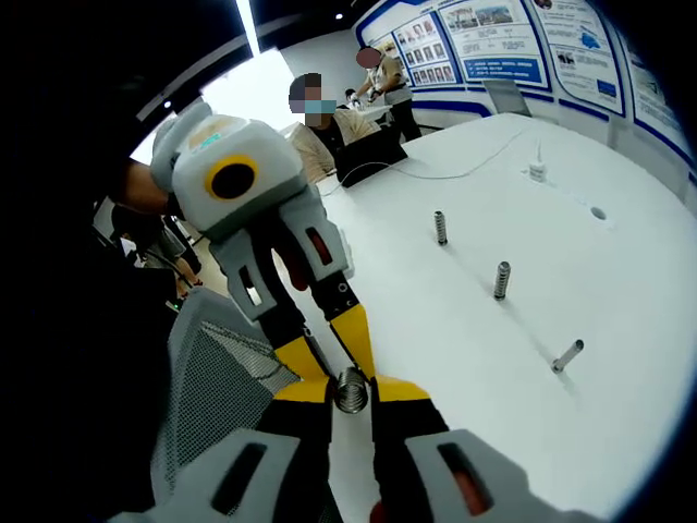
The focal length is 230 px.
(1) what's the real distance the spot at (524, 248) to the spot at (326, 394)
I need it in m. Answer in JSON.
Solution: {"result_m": 0.34}
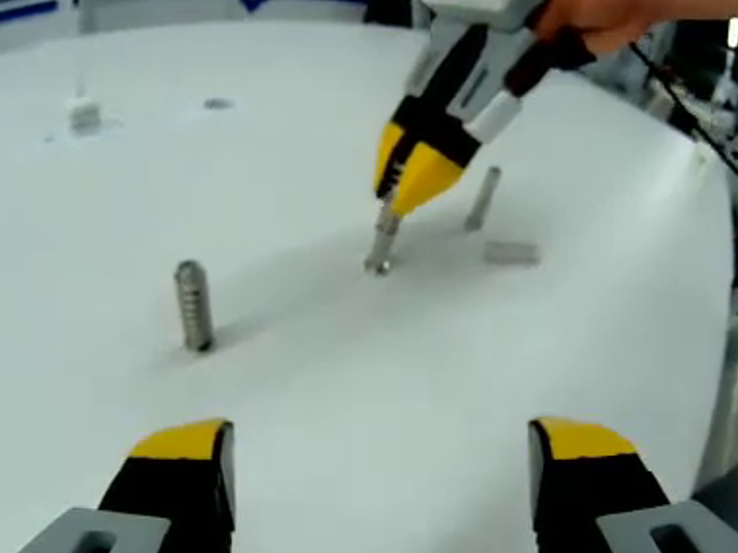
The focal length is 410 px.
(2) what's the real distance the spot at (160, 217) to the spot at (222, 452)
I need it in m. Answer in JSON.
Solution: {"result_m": 0.25}
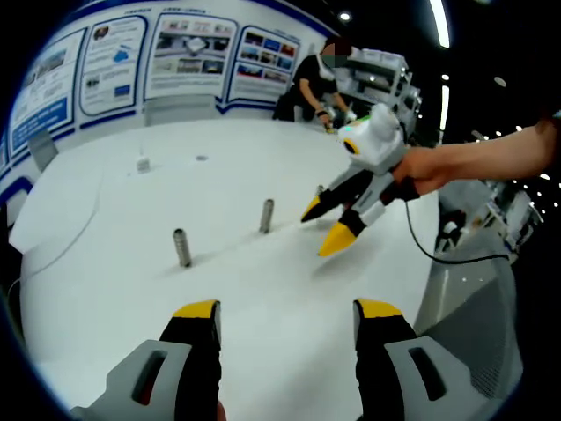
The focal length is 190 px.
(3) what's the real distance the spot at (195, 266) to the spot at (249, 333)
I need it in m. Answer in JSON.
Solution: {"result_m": 0.11}
